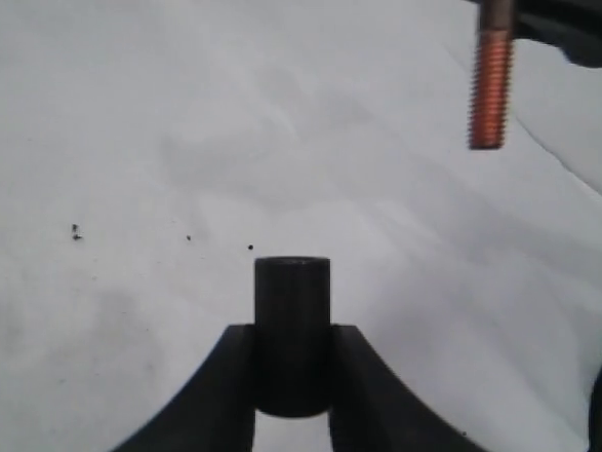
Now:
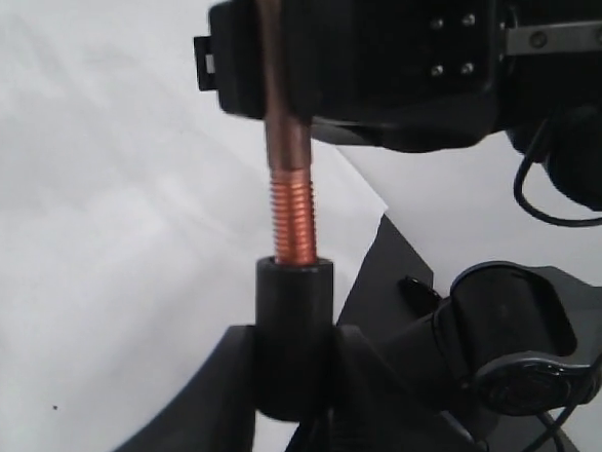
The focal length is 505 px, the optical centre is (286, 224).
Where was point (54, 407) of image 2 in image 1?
hidden
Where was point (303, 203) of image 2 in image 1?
moved
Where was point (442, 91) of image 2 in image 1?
moved
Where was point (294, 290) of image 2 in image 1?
moved
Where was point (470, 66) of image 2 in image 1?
moved
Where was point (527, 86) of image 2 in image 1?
moved
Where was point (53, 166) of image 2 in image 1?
[329, 209]
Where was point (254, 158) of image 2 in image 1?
[500, 187]
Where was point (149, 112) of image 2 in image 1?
[397, 153]
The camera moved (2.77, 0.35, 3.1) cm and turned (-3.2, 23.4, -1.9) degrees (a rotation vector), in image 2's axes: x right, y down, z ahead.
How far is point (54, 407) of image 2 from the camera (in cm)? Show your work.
Match in image 1: hidden, so can't triangulate
Depth ≈ 23.7 cm
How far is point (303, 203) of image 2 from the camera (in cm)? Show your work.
Match in image 1: it moved, so can't triangulate
Depth ≈ 10.6 cm
